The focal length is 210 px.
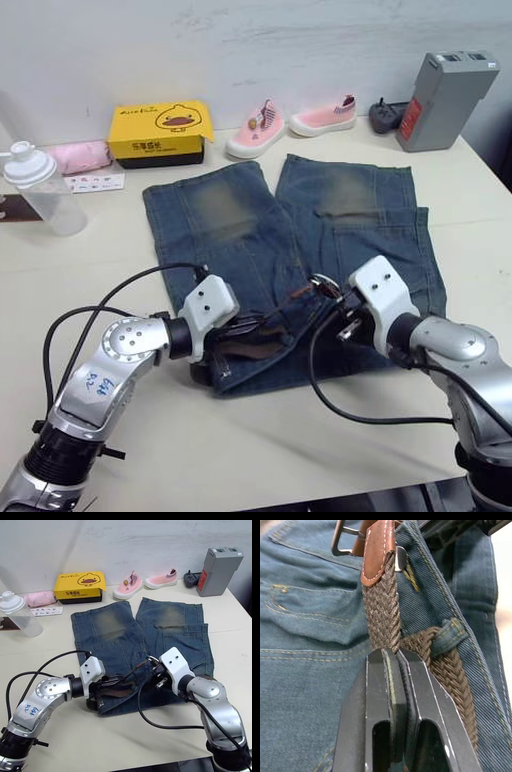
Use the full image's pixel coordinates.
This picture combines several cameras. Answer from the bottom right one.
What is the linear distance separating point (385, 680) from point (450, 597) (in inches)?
2.82

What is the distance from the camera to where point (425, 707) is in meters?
0.060

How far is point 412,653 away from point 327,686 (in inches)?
3.38

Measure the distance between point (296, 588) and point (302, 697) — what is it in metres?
0.125

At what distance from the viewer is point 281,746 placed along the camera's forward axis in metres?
0.122

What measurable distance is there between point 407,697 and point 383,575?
65 millimetres

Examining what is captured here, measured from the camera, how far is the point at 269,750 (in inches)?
4.77

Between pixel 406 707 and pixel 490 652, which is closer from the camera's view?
pixel 406 707

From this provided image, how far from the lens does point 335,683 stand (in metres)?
0.149

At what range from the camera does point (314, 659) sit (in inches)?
6.38

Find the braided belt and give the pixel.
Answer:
[382,611]

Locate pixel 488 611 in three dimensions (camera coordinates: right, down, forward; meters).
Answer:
(0.095, -0.032, 0.193)

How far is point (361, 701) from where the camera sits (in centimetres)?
6.3

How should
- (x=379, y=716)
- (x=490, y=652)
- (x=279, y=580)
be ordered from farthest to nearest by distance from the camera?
(x=279, y=580) → (x=490, y=652) → (x=379, y=716)

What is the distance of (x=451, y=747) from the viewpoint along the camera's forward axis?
0.175ft

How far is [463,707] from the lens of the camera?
4.13 inches

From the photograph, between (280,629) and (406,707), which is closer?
(406,707)

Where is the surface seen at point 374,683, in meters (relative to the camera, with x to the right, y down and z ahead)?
(-0.004, 0.012, 0.067)
